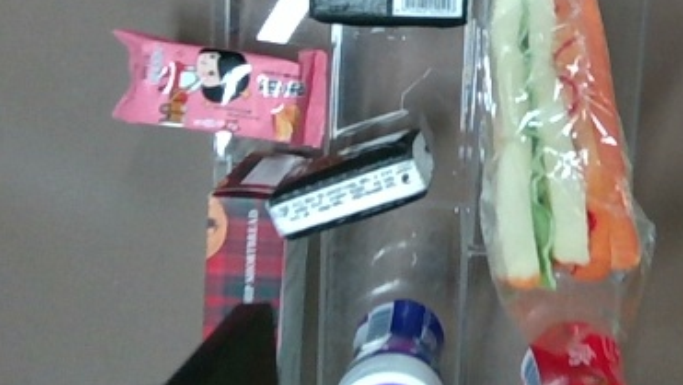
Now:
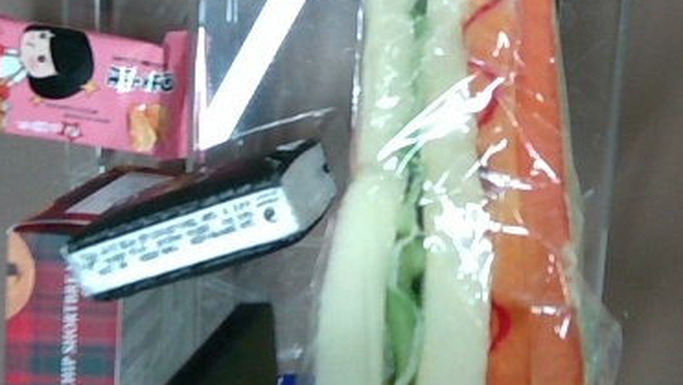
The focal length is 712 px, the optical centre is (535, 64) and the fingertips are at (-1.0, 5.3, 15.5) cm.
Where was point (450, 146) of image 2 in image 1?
[554, 126]
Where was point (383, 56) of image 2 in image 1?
[509, 73]
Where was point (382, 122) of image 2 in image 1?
[512, 113]
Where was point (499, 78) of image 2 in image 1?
[578, 86]
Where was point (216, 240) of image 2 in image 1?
[369, 196]
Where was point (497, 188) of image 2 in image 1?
[584, 149]
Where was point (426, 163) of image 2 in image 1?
[542, 136]
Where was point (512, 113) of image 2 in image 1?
[588, 106]
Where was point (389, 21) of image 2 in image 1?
[509, 52]
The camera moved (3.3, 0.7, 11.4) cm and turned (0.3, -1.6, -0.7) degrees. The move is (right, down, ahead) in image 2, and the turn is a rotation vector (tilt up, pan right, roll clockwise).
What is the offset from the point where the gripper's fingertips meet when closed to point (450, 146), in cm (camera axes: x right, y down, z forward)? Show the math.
In image 1: (554, 126)
Lens distortion: small
Without the rotation = (554, 126) rotated by (-0.3, 1.6, 0.7) degrees = (573, 130)
Disparity in x = 573 − 450 = 123 px
Pixels from centre = 573 − 535 = 38 px
Depth = (focal length × move right − pixels from centre × move ahead) / disparity = (712 × 3.3 − 38 × 11.4) / 123 = (2349.6 − 433.2) / 123 = 1916.4 / 123 = 15.6 cm
Right of the camera = (x − centre x) × depth / focal length = (450 − 535) × 15.6 / 712 = -1.9 cm
Down from the camera = (y − centre y) × depth / focal length = (146 − 64) × 15.6 / 712 = 1.8 cm
Offset = (right, down, depth) − fingertips = (-1.9, 1.8, 15.6) − (-1.0, 5.3, 15.5) = (-0.9, -3.5, 0.1) cm
Would closing now pinch that exact spot? no
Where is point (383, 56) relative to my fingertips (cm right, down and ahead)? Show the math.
In image 1: (509, 73)
Lens distortion: small
Without the rotation = (509, 73) rotated by (-0.3, 1.6, 0.7) degrees = (529, 77)
Disparity in x = 529 − 383 = 146 px
Pixels from centre = 529 − 535 = -6 px
Depth = (focal length × move right − pixels from centre × move ahead) / disparity = (712 × 3.3 − (-6) × 11.4) / 146 = (2349.6 − (-68.4)) / 146 = 2418 / 146 = 16.6 cm
Right of the camera = (x − centre x) × depth / focal length = (383 − 535) × 16.6 / 712 = -3.5 cm
Down from the camera = (y − centre y) × depth / focal length = (56 − 64) × 16.6 / 712 = -0.2 cm
Offset = (right, down, depth) − fingertips = (-3.5, -0.2, 16.6) − (-1.0, 5.3, 15.5) = (-2.5, -5.5, 1.1) cm
Would closing now pinch that exact spot? no
